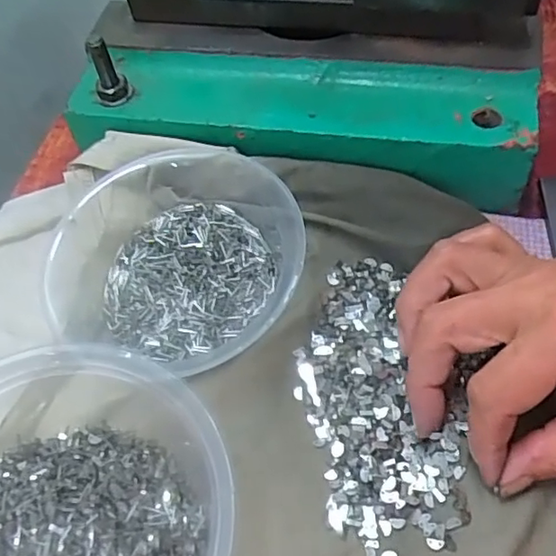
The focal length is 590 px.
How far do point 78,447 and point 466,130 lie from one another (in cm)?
24.0

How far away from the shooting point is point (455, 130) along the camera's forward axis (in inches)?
11.77

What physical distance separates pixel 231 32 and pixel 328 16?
0.059 meters

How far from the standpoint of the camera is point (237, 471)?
25.5 centimetres

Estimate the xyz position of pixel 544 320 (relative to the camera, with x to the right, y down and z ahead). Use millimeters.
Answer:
(96, 15, 211)

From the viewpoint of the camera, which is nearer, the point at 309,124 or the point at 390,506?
the point at 390,506

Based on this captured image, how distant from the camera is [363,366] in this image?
26.6 cm

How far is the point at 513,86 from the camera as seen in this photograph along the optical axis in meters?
0.306

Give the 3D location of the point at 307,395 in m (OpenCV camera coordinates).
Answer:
(0.013, 0.054, 0.271)

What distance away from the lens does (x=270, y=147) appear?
324 mm

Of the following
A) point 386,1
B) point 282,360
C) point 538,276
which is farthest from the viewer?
point 386,1

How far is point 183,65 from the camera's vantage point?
1.120 feet

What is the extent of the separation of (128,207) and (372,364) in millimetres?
163

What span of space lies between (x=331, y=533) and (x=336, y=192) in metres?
0.163

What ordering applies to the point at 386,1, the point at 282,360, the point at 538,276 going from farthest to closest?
the point at 386,1, the point at 282,360, the point at 538,276

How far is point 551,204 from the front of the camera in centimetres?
32.3

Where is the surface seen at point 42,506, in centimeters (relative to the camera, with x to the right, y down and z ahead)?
(-9.3, 9.0, 23.1)

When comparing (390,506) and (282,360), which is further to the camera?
(282,360)

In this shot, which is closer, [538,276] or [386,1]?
[538,276]

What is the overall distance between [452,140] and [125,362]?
7.52 inches

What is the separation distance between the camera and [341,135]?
0.307 metres

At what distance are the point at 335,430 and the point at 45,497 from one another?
122mm

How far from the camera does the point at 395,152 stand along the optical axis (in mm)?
309
